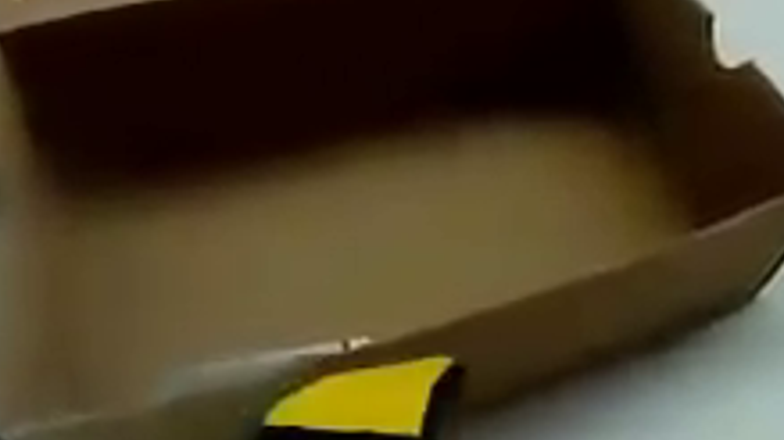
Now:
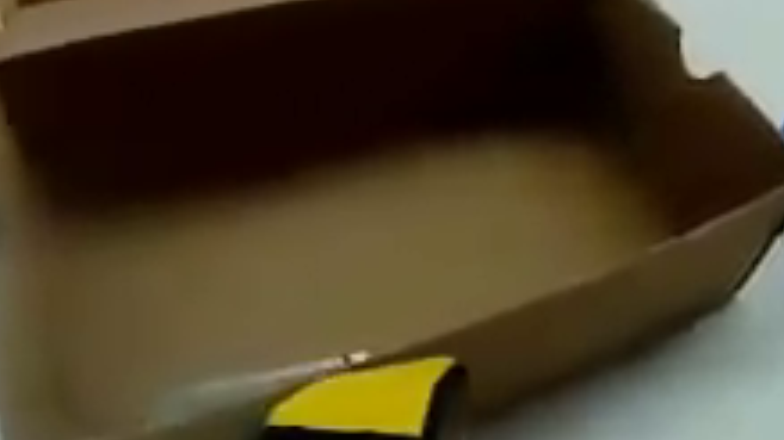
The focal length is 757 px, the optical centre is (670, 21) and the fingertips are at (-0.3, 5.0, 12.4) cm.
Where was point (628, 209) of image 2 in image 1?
[650, 198]
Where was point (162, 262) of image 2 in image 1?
[168, 239]
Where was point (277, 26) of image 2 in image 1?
[298, 0]
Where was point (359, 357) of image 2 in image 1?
[359, 344]
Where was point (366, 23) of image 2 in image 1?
out of view
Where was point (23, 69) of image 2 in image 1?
[36, 39]
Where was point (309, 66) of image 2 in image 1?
[327, 42]
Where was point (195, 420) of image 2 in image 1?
[191, 396]
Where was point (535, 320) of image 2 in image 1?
[555, 307]
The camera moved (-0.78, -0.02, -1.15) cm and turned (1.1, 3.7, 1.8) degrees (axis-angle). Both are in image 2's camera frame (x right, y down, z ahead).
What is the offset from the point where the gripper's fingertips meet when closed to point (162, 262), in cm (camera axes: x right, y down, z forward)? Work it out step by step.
In image 1: (168, 239)
Lens distortion: too large to triangulate
Estimated depth ≈ 24.7 cm
Right of the camera ≈ -20.8 cm
Down from the camera ≈ 9.9 cm
Offset = (right, down, depth) - fingertips = (-20.8, 9.9, 24.7) - (-0.3, 5.0, 12.4) = (-20.5, 4.9, 12.3) cm
Between the fingers? no
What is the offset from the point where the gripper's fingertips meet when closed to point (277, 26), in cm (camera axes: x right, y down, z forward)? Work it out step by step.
In image 1: (298, 0)
Lens distortion: too large to triangulate
Estimated depth ≈ 27.5 cm
Right of the camera ≈ -15.8 cm
Down from the camera ≈ 0.2 cm
Offset = (right, down, depth) - fingertips = (-15.8, 0.2, 27.5) - (-0.3, 5.0, 12.4) = (-15.5, -4.8, 15.1) cm
Between the fingers? no
